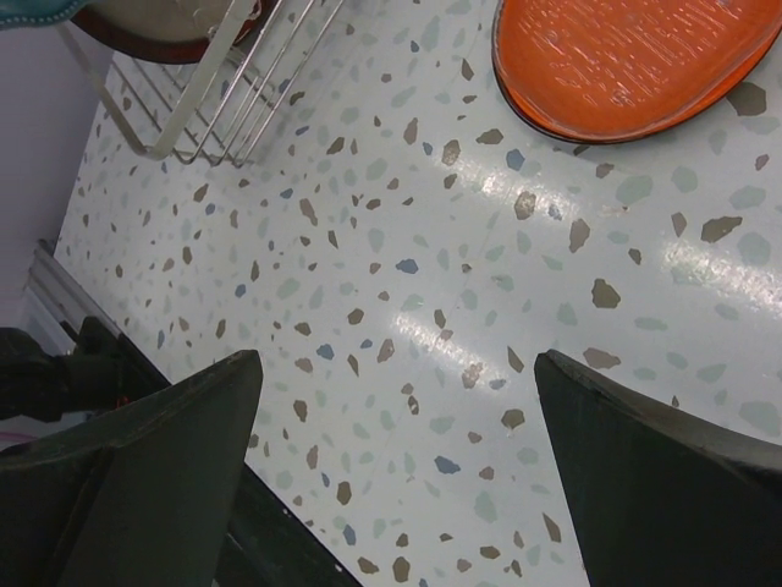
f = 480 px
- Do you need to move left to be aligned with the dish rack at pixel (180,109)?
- yes
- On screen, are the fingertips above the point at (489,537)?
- Yes.
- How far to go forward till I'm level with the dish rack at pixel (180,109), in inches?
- 9.6 inches.
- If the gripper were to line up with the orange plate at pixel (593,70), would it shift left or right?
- Looks like right.
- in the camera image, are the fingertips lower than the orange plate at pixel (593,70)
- Yes.
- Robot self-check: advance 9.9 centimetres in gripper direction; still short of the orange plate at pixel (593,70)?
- yes
